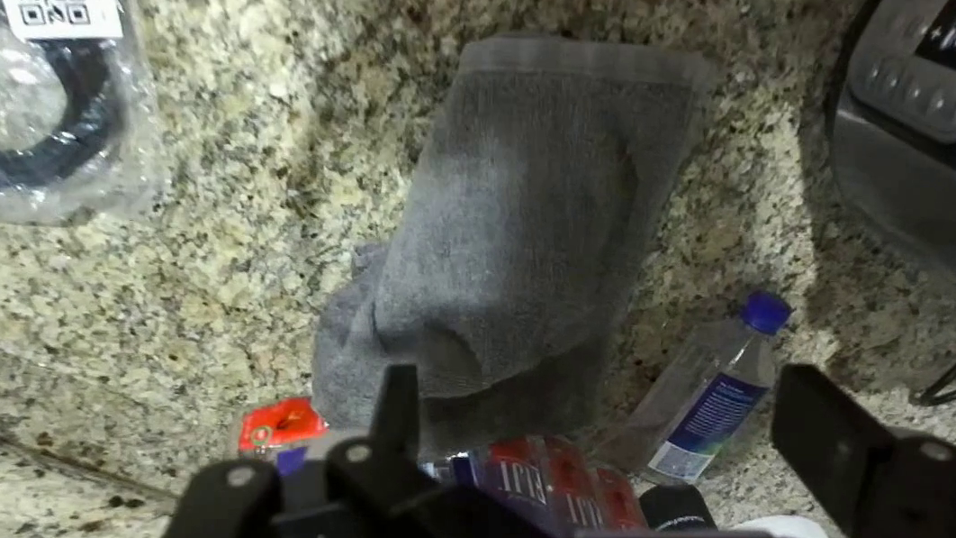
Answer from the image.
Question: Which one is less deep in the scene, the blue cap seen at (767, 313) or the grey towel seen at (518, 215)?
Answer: The grey towel, it seems.

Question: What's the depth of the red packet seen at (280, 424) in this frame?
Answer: Depth: 49.3 centimeters.

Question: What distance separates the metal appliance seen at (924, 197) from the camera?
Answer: 34.2 centimeters or so.

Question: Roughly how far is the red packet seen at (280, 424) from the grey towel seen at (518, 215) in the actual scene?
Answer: Around 24.2 centimeters, point to point.

